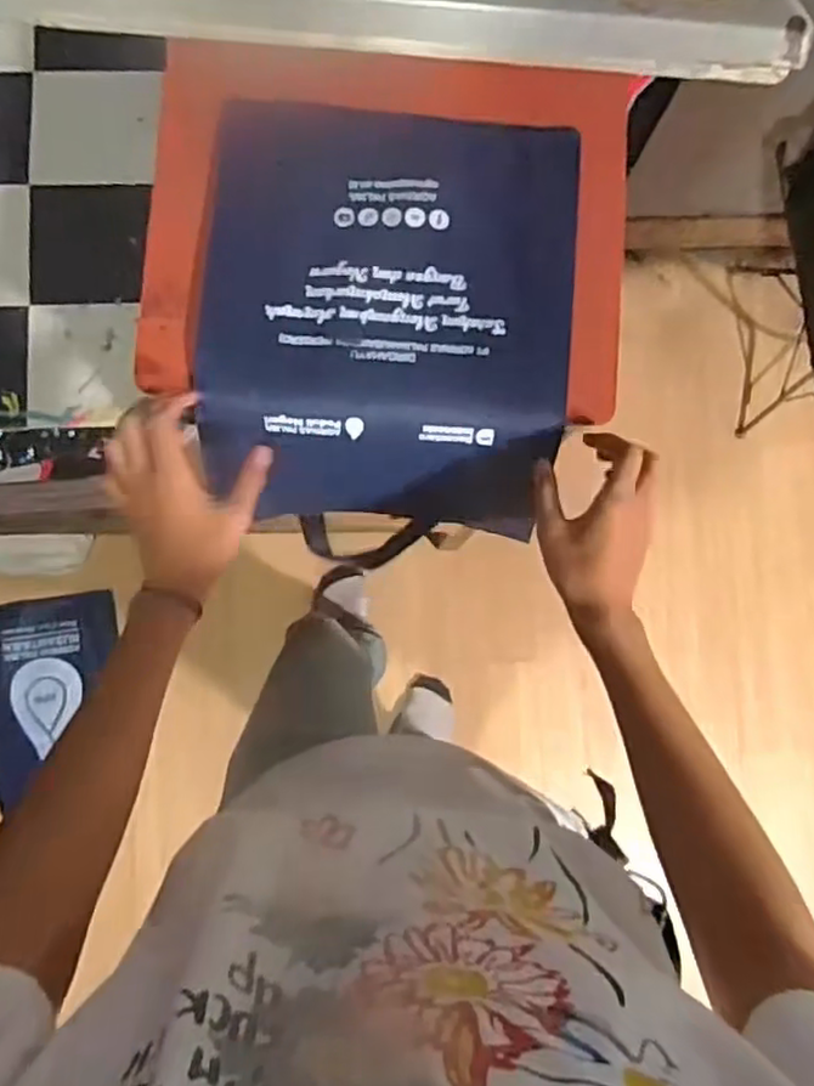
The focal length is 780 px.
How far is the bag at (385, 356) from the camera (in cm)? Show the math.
Endpoints: (326, 108), (326, 557)
True size: about 37.2 cm
Apparent size = 557 - 108 = 449 px
Depth = focal length * true size / apparent size = 780 * 37.2 / 449 = 64.6 cm
